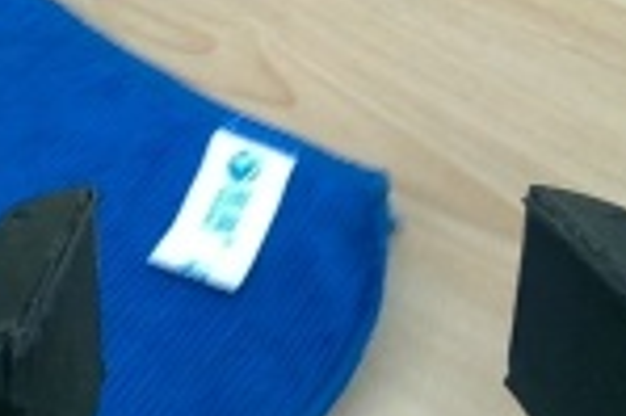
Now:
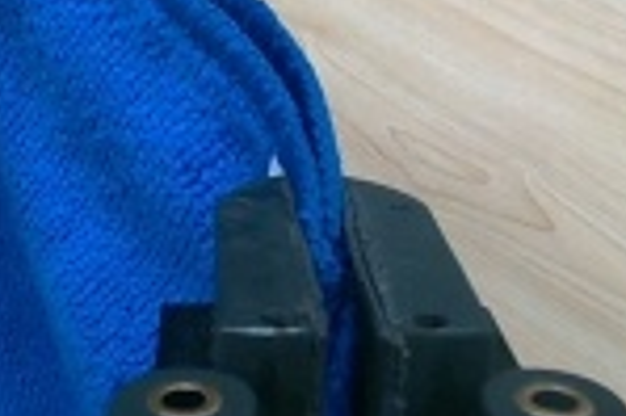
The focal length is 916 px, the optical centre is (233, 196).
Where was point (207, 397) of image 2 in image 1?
on the gripper
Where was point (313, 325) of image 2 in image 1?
on the gripper
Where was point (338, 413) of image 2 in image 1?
on the gripper
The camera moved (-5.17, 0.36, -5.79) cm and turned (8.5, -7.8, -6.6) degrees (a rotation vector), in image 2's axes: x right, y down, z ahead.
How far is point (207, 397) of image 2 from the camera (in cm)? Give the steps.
In image 1: it moves with the camera, so can't triangulate
Depth ≈ 7.0 cm
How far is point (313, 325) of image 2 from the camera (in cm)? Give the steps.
In image 1: it moves with the camera, so can't triangulate
Depth ≈ 7.6 cm
